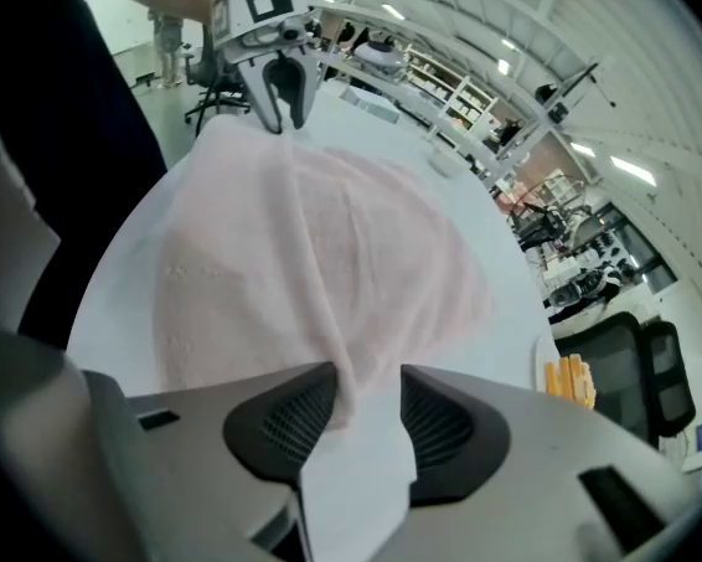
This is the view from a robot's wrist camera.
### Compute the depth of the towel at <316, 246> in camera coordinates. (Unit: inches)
6.6 inches

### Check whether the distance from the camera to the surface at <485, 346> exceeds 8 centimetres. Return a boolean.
true

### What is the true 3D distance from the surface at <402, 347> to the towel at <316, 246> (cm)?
11.7 centimetres

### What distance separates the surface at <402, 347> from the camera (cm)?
15.2 centimetres

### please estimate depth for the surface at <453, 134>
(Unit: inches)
32.7 inches

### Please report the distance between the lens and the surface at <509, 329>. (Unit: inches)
8.5 inches

